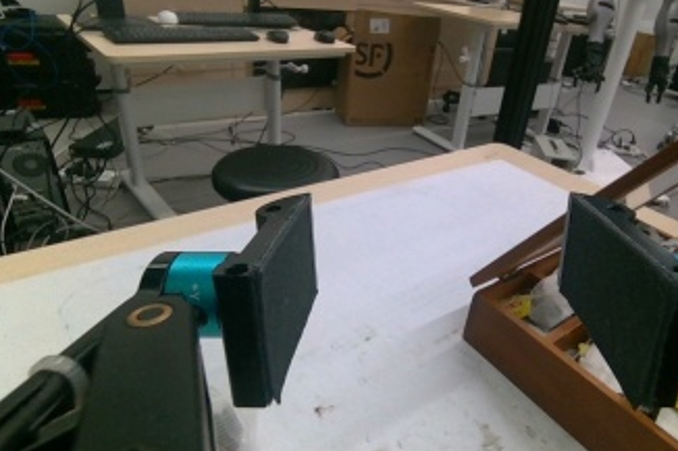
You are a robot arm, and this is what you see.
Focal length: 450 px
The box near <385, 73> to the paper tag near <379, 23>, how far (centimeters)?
27.3 centimeters
